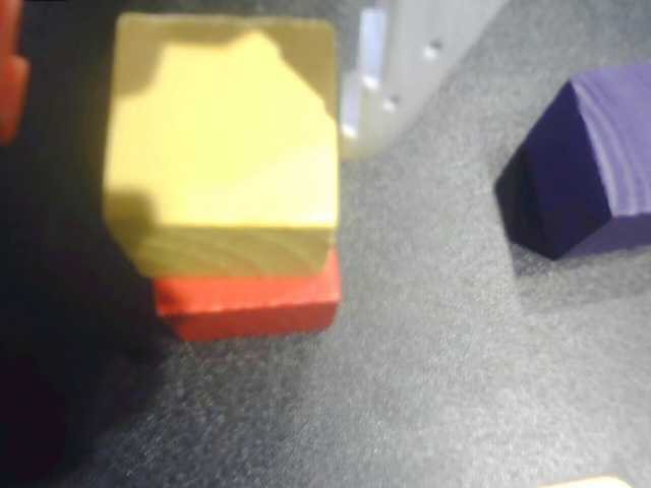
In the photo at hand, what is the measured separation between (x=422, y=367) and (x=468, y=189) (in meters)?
0.013

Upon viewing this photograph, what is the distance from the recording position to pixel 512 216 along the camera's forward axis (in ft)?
0.157

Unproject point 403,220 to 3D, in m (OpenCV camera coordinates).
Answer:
(0.004, -0.001, 0.047)

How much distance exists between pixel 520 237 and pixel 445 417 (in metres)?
0.014

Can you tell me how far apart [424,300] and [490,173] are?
0.035 ft

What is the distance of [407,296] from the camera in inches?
1.81

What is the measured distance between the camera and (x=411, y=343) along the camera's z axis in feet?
0.148

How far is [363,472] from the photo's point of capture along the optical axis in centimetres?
4.2

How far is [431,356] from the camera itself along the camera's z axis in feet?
0.148

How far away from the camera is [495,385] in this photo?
4.5 centimetres

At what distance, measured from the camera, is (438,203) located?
0.048m

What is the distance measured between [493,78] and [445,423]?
0.086 feet

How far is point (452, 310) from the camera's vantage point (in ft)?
0.151

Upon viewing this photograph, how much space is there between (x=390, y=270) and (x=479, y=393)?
10mm

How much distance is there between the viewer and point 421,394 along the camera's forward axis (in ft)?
0.145

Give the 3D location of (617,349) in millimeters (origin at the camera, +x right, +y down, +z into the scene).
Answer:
(19, 8, 46)

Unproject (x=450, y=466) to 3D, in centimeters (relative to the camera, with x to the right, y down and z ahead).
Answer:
(0.7, 1.5, 4.3)
